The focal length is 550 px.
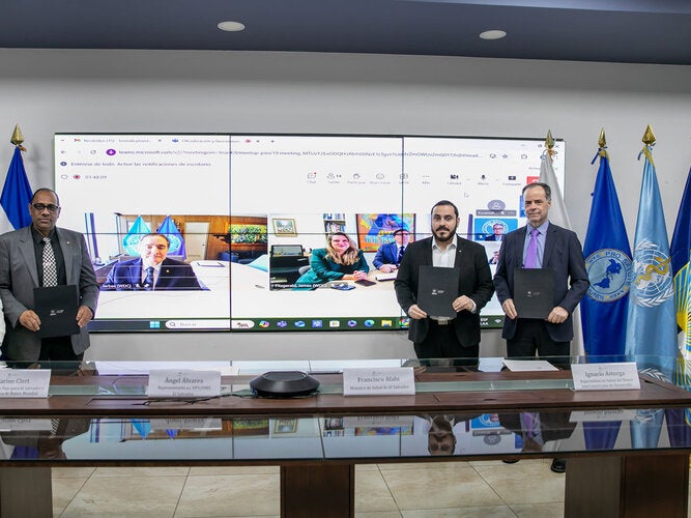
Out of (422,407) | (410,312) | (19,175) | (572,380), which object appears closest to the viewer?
(422,407)

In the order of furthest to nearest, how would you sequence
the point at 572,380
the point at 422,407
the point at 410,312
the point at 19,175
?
1. the point at 19,175
2. the point at 410,312
3. the point at 572,380
4. the point at 422,407

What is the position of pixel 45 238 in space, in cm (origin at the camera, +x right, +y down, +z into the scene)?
(-167, -11, 303)

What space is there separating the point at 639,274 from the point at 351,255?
193 centimetres

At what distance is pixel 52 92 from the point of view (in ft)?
12.5

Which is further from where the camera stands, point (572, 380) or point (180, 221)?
point (180, 221)

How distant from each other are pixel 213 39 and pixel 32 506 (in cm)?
291

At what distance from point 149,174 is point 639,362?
3.15 metres

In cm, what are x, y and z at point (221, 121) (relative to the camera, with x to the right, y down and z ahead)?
(-88, -97, 388)

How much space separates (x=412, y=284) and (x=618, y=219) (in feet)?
5.61

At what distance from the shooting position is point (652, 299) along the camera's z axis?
364 cm

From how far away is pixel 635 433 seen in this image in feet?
4.65

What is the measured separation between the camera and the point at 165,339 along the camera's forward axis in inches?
153

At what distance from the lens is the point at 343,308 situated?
3950 mm

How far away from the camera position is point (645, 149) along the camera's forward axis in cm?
381

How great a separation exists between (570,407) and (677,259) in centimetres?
272

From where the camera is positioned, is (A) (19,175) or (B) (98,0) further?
(A) (19,175)

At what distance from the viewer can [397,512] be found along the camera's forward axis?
8.68 ft

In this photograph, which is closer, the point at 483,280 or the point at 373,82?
the point at 483,280

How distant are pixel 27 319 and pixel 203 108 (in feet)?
6.10

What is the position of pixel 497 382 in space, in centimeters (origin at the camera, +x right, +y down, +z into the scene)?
(52, 43, 191)

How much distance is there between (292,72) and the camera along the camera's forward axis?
3.94m

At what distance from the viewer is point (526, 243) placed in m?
3.10
